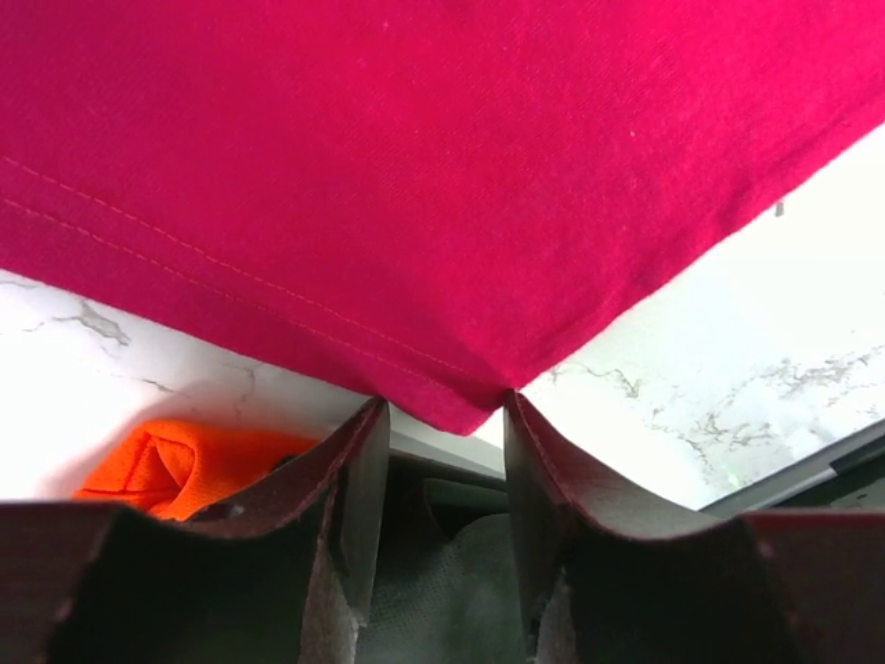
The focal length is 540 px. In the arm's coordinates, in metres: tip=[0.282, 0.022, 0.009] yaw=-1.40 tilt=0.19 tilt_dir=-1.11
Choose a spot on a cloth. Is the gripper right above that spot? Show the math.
Cloth: at (401, 201)
Where the gripper would land: (444, 401)
Gap right in the image ≈ -0.007 m
Gap up in the image ≈ 0.064 m
Image right, in the arm's axes = (cos(yaw), sin(yaw)) = (cos(-1.40), sin(-1.40)) = (0.170, -0.985)
Image up, in the arm's axes = (-sin(yaw), cos(yaw)) = (0.985, 0.170)
Move = gap right * image right + gap up * image up = -0.007 * (0.170, -0.985) + 0.064 * (0.985, 0.170) = (0.062, 0.018) m
New position = tip + move = (0.282, 0.022) + (0.062, 0.018) = (0.344, 0.040) m
Length of the move = sqrt(0.062^2 + 0.018^2) = 0.065 m
Lined up (within 0.02 m)? 0.065 >= 0.02, so no
